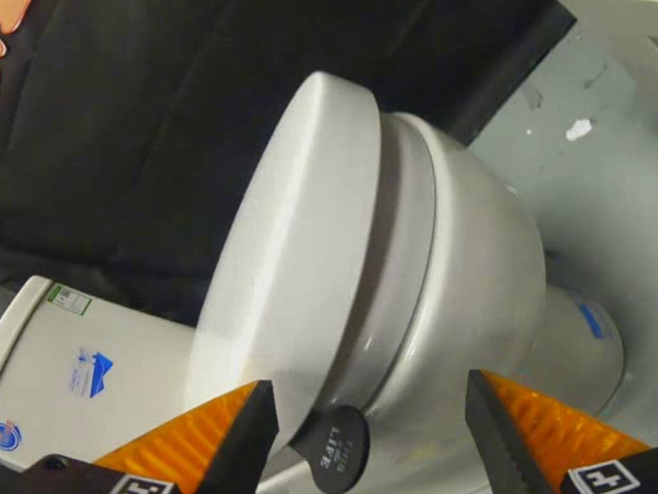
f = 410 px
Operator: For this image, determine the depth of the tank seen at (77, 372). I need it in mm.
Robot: Close to 474 millimeters.
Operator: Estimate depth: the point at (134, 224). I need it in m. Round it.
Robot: Around 1.09 meters.
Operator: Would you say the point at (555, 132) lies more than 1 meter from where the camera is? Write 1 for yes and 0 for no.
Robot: 0
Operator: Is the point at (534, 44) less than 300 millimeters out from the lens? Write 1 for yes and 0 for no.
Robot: 0
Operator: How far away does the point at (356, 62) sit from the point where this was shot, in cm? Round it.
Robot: 84 centimeters or so.
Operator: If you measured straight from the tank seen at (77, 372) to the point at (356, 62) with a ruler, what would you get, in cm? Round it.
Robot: They're about 87 centimeters apart.
